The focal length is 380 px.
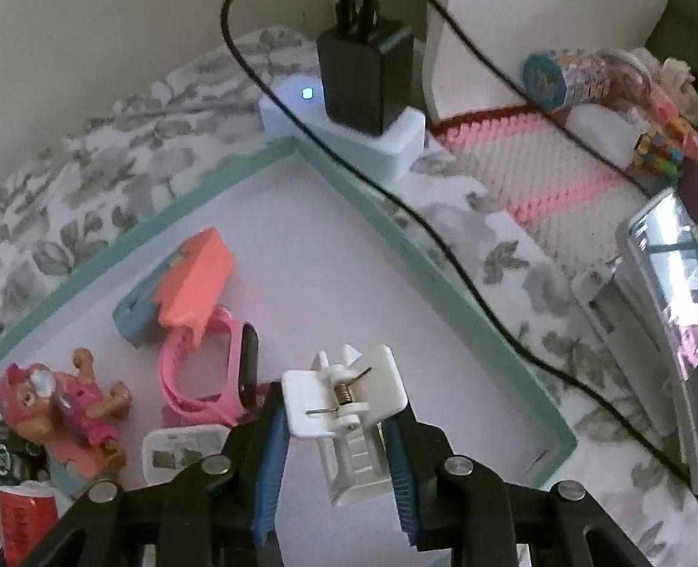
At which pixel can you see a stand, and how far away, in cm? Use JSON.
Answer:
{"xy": [629, 337], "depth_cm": 17.7}

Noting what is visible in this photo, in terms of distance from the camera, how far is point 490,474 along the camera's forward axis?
2.87 inches

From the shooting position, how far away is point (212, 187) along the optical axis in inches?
8.56

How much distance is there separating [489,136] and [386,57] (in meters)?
0.140

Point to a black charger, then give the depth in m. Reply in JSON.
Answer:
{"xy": [364, 68], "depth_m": 0.178}

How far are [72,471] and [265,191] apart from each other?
0.204m

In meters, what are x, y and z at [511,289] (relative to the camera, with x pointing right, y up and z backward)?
(0.091, -0.003, -0.200)

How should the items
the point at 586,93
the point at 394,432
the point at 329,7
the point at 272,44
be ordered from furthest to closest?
1. the point at 329,7
2. the point at 272,44
3. the point at 586,93
4. the point at 394,432

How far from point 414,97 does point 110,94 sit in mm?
360

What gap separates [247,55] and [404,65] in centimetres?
23.8

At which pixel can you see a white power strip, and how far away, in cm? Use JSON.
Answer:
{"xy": [381, 155], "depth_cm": 22.4}

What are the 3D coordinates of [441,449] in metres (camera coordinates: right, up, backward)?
(0.023, -0.041, -0.086)

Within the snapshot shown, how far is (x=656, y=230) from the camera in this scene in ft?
0.459

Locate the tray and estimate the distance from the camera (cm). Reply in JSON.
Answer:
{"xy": [446, 290], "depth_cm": 17.6}

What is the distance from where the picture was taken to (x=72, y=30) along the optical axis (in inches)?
10.59

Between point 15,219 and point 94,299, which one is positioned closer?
point 94,299

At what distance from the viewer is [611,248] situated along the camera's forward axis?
0.223 m

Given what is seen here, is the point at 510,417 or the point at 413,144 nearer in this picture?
the point at 510,417

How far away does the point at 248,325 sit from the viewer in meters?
0.177

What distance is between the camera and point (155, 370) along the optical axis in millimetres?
188

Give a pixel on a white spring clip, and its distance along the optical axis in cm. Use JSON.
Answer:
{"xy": [346, 403], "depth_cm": 10.9}

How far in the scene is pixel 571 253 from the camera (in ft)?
0.723
